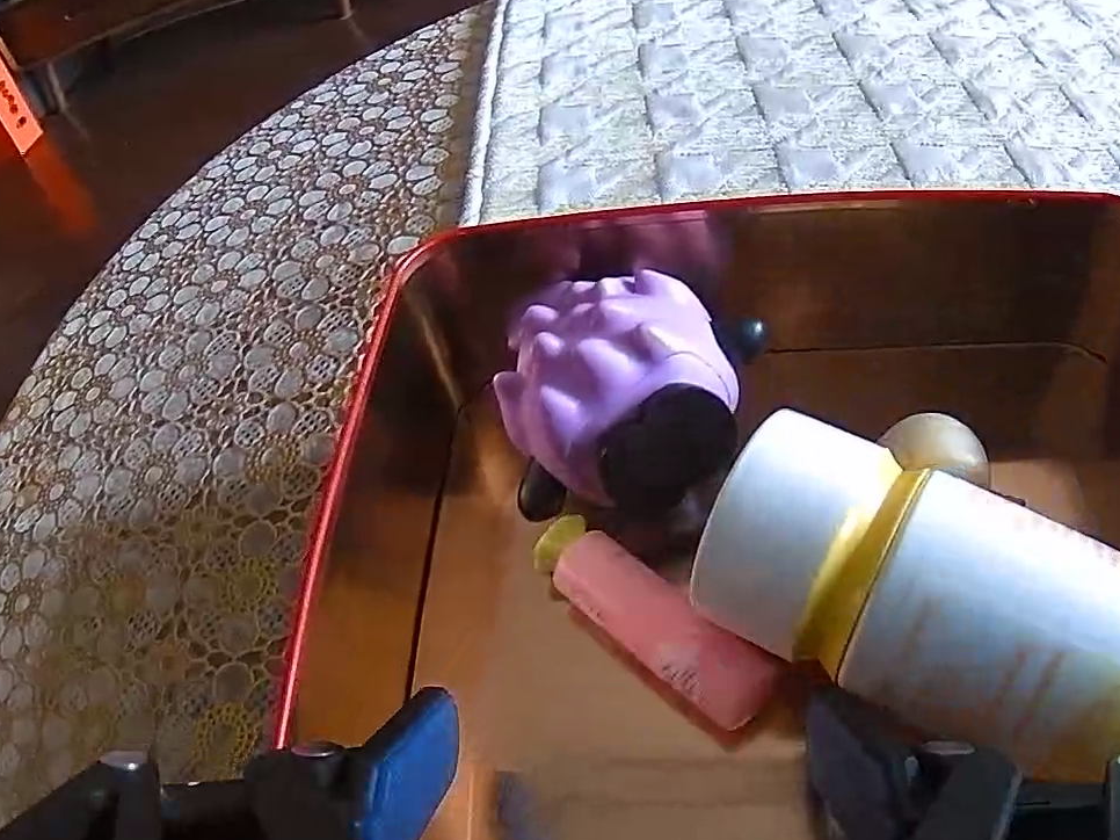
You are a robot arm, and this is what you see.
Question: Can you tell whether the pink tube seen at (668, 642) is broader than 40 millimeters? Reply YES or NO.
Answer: NO

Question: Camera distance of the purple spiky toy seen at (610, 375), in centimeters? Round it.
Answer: Approx. 18 centimeters

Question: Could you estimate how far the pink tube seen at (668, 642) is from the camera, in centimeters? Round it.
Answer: Approx. 18 centimeters

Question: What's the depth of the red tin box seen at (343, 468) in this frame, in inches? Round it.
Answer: Approx. 6 inches

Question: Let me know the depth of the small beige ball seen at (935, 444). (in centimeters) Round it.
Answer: Approx. 17 centimeters

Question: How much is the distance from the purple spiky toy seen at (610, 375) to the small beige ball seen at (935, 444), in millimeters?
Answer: Approx. 68 millimeters

